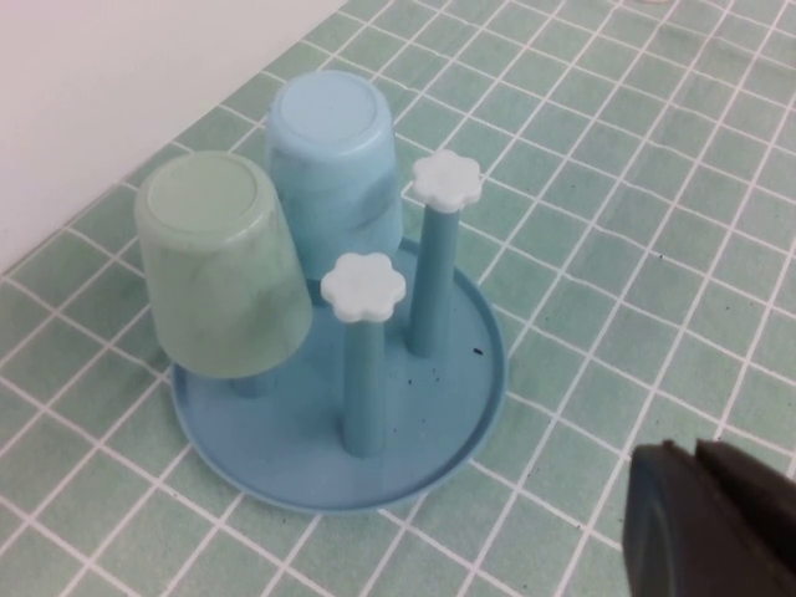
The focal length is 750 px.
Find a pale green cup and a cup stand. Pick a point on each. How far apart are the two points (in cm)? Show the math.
Pale green cup: pixel (225, 261), depth ≈ 30.8 cm
Cup stand: pixel (285, 464), depth ≈ 38.5 cm
Difference in the image plane ≈ 9.9 cm
Depth difference = 38.5 − 30.8 = 7.7 cm
Distance = √(difference in the image plane² + depth difference²) = √(9.9² + 7.7²) = 12.5 cm
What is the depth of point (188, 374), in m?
0.412
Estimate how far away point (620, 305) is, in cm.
45.7
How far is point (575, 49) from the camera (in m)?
0.602
